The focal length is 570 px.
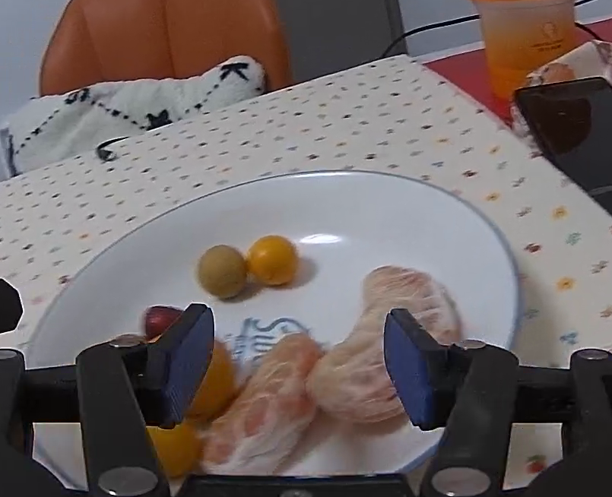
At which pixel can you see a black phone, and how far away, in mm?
(604, 144), 309 mm

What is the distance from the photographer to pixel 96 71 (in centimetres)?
95.1

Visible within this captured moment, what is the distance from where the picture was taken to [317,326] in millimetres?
259

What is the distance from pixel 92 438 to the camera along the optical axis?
67mm

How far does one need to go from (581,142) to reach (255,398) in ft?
0.821

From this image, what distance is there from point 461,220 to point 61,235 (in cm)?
30.3

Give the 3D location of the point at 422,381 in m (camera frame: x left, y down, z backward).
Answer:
(-0.021, 0.025, -0.101)

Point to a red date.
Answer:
[163,321]

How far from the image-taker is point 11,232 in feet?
1.432

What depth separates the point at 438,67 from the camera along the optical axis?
540 millimetres

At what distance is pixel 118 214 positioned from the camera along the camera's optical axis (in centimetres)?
41.6

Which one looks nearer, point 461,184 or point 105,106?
point 461,184

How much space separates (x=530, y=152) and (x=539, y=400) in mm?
266

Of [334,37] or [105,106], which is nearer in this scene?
[105,106]

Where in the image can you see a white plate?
(432, 197)

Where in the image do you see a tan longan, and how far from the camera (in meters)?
(221, 271), 0.278 meters

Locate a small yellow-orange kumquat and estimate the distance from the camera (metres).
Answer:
(273,260), 0.277 metres

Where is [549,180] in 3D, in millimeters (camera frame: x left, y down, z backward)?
(-135, -35, -294)

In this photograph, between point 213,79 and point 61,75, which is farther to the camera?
point 61,75

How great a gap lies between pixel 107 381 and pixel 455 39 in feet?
5.125

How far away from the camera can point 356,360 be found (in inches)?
7.93

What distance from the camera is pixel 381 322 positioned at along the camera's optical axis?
0.222m

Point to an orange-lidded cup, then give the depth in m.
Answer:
[524, 23], 0.387 m
